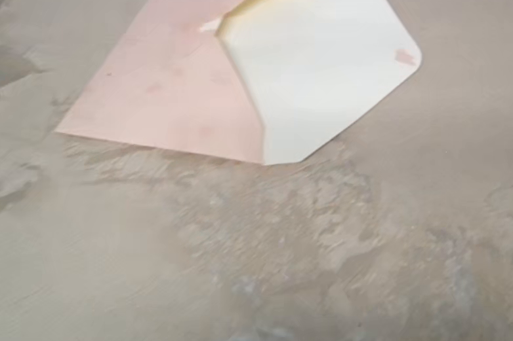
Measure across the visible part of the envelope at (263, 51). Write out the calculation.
Real size ≈ 17.0 cm
Endpoints: (126, 30), (410, 74)
Apparent size = sqrt((410 - 126)^2 + (74 - 30)^2) = 287 px
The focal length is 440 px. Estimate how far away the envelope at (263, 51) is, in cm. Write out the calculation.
Distance from the camera = focal length * real size / apparent size = 440 * 17.0 / 287 = 26.1 cm
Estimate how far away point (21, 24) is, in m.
0.283
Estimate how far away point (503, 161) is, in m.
0.201
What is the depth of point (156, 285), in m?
0.177
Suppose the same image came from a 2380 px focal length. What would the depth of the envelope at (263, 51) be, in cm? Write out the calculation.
Distance from the camera = focal length * real size / apparent size = 2380 * 17.0 / 287 = 141.0 cm
